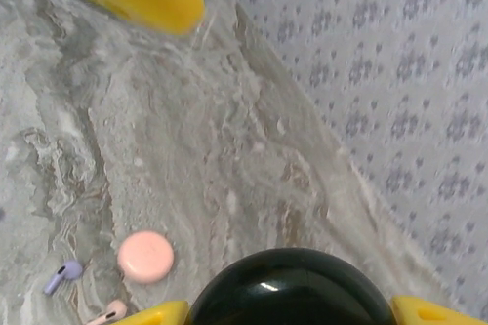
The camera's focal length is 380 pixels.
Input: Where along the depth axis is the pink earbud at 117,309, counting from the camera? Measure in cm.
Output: Looks like 31.5 centimetres.
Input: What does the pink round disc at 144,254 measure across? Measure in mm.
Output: That'd be about 47 millimetres.
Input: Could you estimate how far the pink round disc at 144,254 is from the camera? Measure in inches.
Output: Roughly 13.6 inches from the viewpoint.
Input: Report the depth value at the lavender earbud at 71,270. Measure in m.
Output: It's about 0.315 metres away.
